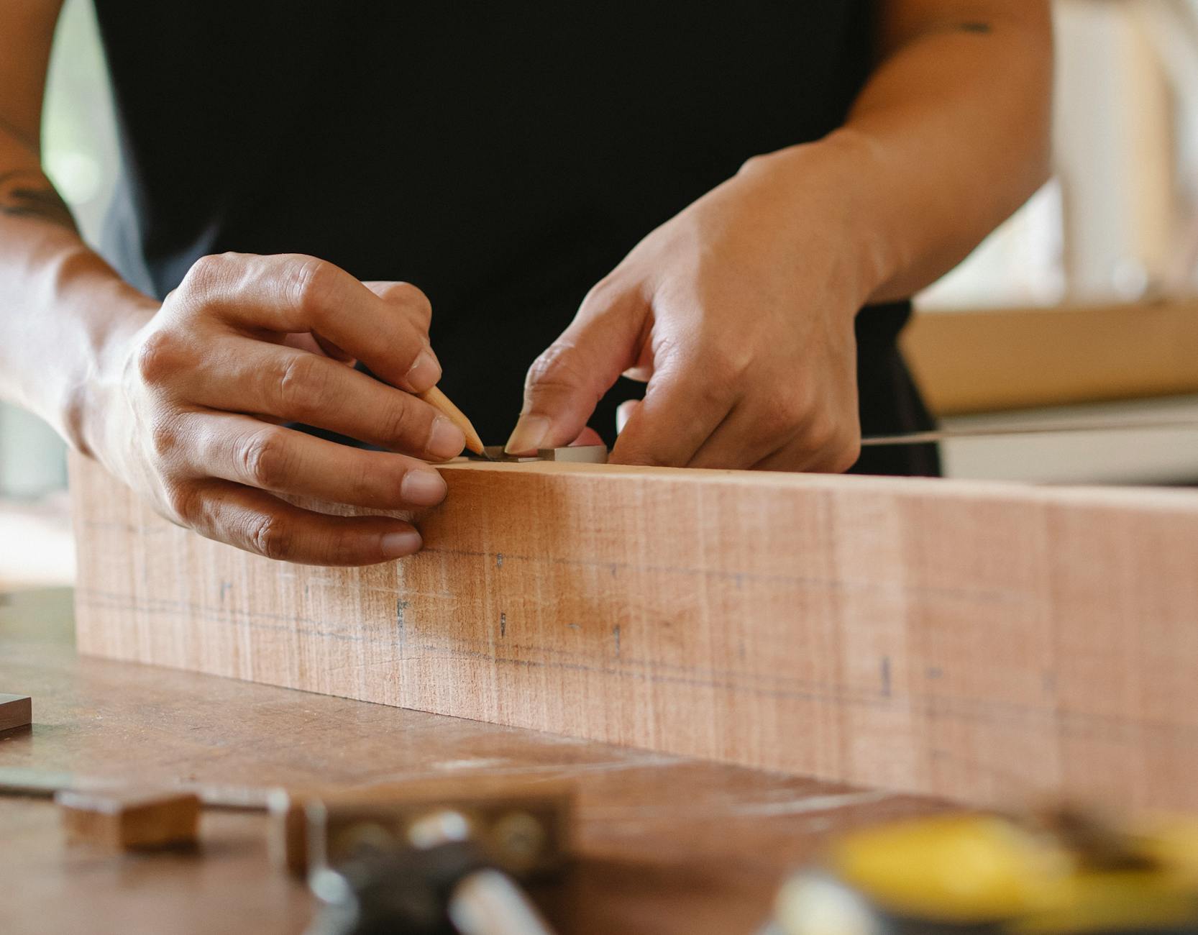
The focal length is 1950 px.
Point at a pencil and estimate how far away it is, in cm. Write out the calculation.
Pixel: (453, 416)
Edges: (428, 390), (482, 452)
Size in pixels = √((482 - 428)² + (452 - 390)²) = 82 px
Physical size ≈ 2.8 cm
Distance from the camera = focal length · physical size / size in pixels = 1950 · 2.8 / 82 = 66.6 cm
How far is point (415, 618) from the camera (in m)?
0.645
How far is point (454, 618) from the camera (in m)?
0.633
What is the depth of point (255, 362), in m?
0.622
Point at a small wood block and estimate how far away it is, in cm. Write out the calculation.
Pixel: (131, 818)
Edges: (62, 815), (198, 821)
Size in pixels = √((198 - 62)² + (821 - 815)²) = 136 px
Physical size ≈ 3.5 cm
Distance from the camera = focal length · physical size / size in pixels = 1950 · 3.5 / 136 = 50.2 cm
